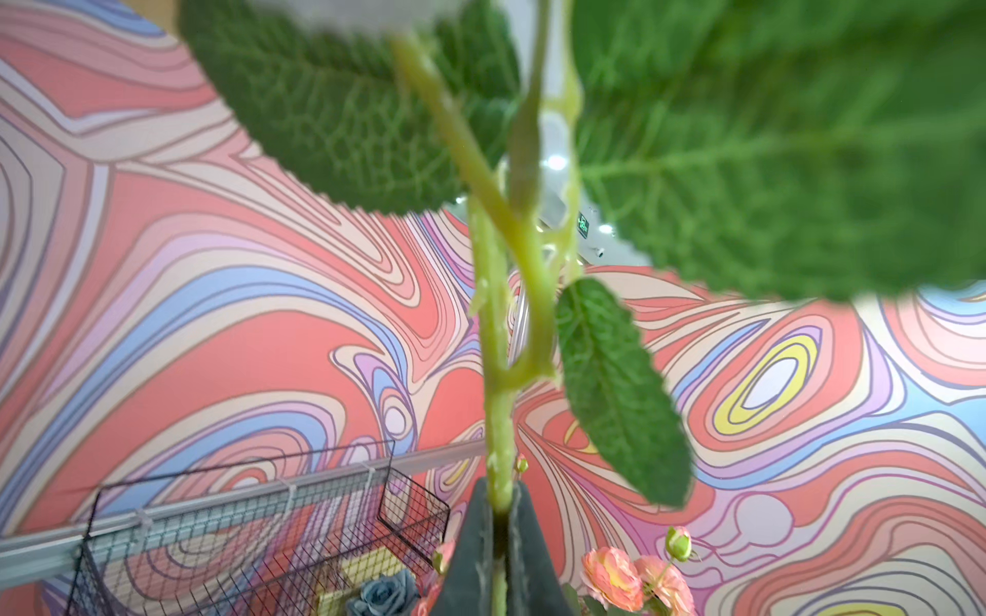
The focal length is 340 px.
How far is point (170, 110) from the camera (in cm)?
38.1
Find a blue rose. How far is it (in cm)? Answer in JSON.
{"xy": [388, 595], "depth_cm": 38.4}
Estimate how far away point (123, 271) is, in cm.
36.1
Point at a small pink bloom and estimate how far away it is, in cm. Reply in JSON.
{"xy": [611, 578], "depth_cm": 38.0}
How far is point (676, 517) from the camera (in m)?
0.723
